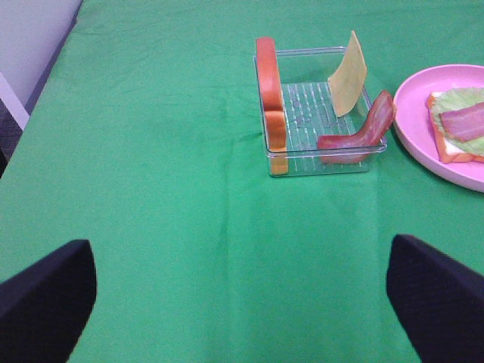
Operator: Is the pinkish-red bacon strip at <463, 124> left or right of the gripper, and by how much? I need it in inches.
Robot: right 10.5 inches
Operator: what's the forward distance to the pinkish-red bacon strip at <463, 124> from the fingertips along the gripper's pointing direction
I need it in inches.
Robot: about 12.9 inches
